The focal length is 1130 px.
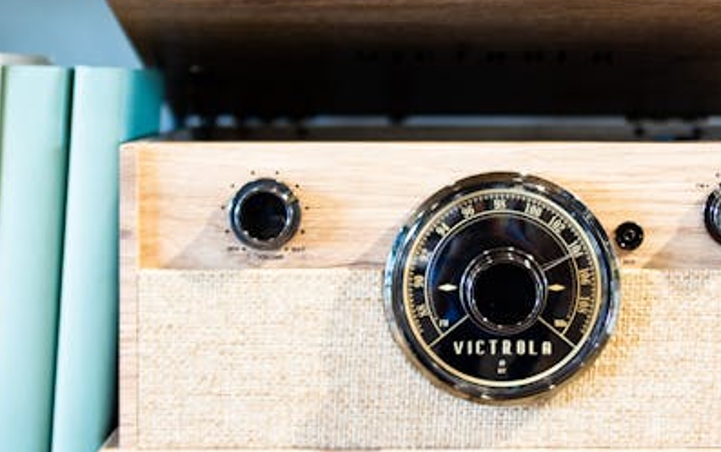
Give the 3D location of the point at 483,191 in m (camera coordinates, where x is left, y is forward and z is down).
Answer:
(-0.07, 0.69, -0.02)

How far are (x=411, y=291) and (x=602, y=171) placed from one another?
0.45 ft

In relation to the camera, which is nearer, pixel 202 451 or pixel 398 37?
pixel 202 451

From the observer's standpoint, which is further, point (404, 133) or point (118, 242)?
point (404, 133)

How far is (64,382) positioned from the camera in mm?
744

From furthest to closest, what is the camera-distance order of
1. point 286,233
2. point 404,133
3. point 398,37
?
point 404,133 → point 398,37 → point 286,233

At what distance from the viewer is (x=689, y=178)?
0.70 metres

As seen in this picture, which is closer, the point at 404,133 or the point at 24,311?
the point at 24,311

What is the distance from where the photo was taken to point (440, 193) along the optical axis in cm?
69

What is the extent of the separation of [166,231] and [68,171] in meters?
0.10

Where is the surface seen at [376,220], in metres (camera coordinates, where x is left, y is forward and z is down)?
(-0.01, 0.69, 0.00)

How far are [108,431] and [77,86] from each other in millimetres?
233

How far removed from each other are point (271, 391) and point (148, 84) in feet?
0.76

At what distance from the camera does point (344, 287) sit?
2.27 ft

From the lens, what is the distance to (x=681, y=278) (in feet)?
2.33

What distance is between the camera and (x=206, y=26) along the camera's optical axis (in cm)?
80

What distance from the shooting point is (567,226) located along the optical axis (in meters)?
0.69

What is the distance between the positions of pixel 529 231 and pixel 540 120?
566 mm

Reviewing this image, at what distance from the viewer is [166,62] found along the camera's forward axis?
3.16 ft

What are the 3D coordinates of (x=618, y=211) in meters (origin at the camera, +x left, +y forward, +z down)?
(-0.16, 0.70, -0.01)

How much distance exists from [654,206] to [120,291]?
329 millimetres

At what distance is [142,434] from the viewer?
2.27 feet

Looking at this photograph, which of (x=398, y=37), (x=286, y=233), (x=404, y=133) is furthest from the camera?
(x=404, y=133)
